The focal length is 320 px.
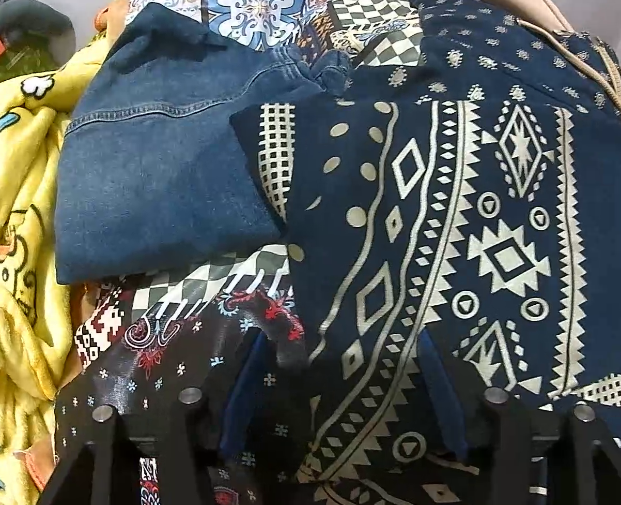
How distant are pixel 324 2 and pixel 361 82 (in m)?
0.276

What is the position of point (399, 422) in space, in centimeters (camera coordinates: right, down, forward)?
(2.9, 5.8, 9.4)

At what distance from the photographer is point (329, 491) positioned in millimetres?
95

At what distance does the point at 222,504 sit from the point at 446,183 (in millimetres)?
175

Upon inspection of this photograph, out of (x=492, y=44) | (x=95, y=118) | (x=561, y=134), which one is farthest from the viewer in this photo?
(x=95, y=118)

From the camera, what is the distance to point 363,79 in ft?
0.488

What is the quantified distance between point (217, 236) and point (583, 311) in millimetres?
177

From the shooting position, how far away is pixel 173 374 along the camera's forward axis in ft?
0.435

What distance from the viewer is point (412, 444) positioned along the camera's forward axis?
9.0 cm

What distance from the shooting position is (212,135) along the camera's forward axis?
208mm

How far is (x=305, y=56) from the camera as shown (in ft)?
0.872

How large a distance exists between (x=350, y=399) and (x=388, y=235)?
0.201ft

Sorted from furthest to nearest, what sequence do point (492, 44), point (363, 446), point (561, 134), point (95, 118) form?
1. point (95, 118)
2. point (492, 44)
3. point (561, 134)
4. point (363, 446)

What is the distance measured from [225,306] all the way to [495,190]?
5.17 inches

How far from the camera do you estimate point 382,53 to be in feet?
0.681

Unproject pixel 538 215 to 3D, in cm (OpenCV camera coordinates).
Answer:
(10.1, -1.7, 11.4)

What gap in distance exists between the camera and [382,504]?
8.6 cm

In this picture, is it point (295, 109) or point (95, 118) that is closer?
point (295, 109)

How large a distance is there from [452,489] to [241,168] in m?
0.179

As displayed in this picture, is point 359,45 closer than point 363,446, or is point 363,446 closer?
point 363,446

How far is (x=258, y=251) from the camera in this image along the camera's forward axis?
158 mm

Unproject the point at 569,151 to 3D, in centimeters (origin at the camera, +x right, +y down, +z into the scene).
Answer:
(13.3, -5.4, 11.7)

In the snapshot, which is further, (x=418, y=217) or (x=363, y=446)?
(x=418, y=217)
